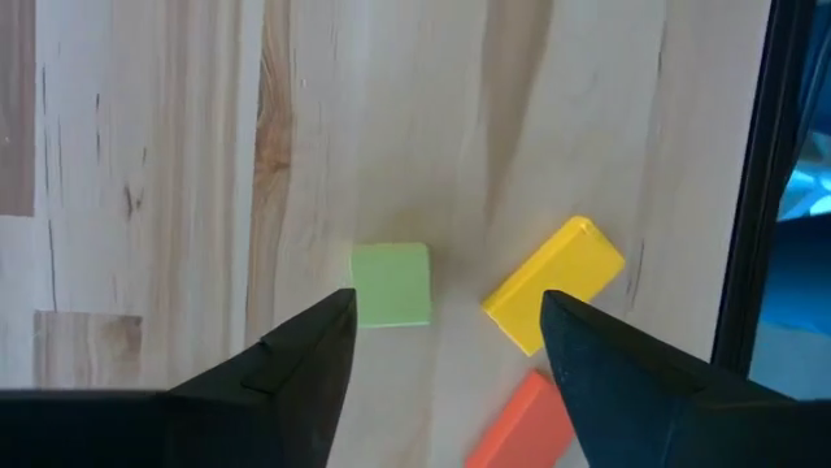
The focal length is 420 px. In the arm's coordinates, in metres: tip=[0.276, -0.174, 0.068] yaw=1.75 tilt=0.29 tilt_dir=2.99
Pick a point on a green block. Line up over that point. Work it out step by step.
Green block: at (391, 265)
Where the gripper would land: (429, 274)
Error right in the image ≈ -0.016 m
Error up in the image ≈ 0.004 m
Image right, in the arm's axes = (cos(yaw), sin(yaw)) = (cos(1.75), sin(1.75)) = (-0.178, 0.984)
Image up, in the arm's axes = (-sin(yaw), cos(yaw)) = (-0.984, -0.178)
Move = error right * image right + error up * image up = -0.016 * (-0.178, 0.984) + 0.004 * (-0.984, -0.178) = (-0.001, -0.016) m
Goal = tip + move = (0.276, -0.174) + (-0.001, -0.016) = (0.275, -0.190) m
Distance to move = sqrt((-0.001)^2 + (-0.016)^2) = 0.016 m
Already lined up (within 0.02 m)? 0.016 < 0.02, so yes
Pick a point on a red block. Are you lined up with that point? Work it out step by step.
Red block: at (526, 441)
Where the gripper would land: (429, 274)
Error right in the image ≈ 0.048 m
Error up in the image ≈ -0.082 m
Image right, in the arm's axes = (cos(yaw), sin(yaw)) = (cos(1.75), sin(1.75)) = (-0.178, 0.984)
Image up, in the arm's axes = (-sin(yaw), cos(yaw)) = (-0.984, -0.178)
Move = error right * image right + error up * image up = 0.048 * (-0.178, 0.984) + (-0.082) * (-0.984, -0.178) = (0.072, 0.062) m
Goal = tip + move = (0.276, -0.174) + (0.072, 0.062) = (0.348, -0.112) m
Distance to move = sqrt(0.072^2 + 0.062^2) = 0.095 m
Lined up (within 0.02 m)? 0.095 >= 0.02, so no
